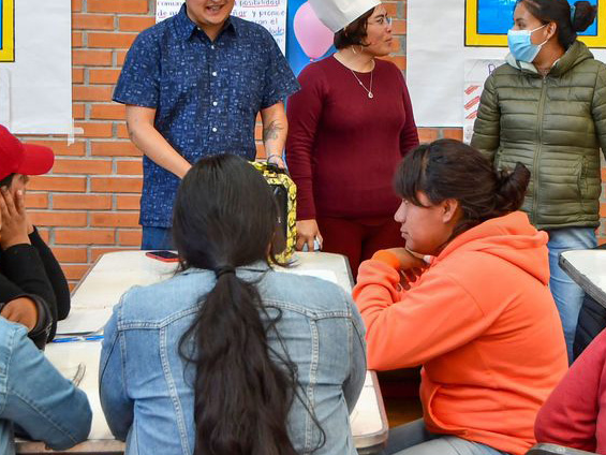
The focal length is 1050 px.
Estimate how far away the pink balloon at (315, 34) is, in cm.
391.8
